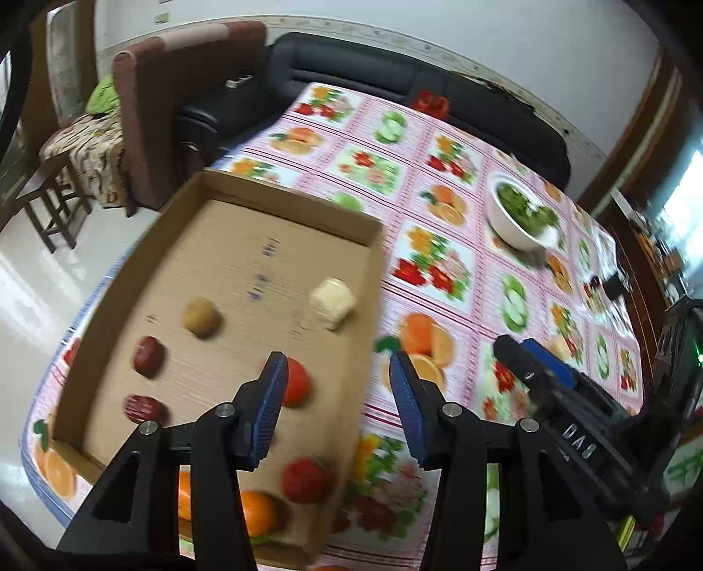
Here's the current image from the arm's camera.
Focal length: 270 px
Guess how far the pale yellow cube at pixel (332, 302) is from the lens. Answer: I'd estimate 8.4in.
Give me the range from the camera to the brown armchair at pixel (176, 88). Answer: The camera is 31.4in from the brown armchair at pixel (176, 88).
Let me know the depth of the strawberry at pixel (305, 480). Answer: It's about 5.4in away.
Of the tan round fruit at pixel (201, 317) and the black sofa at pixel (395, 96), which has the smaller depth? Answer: It's the tan round fruit.
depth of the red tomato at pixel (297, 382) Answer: 6.8in or so.
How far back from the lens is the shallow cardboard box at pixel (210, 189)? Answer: Roughly 10.4in from the viewpoint.
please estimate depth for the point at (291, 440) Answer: 6.7in from the camera.
